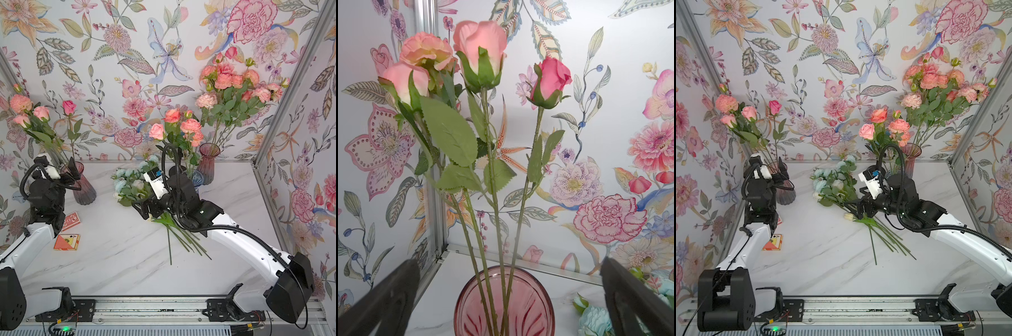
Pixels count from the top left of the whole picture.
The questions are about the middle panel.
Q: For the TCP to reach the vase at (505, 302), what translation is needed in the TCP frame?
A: Left by 0.6 centimetres, down by 13.4 centimetres, forward by 5.8 centimetres.
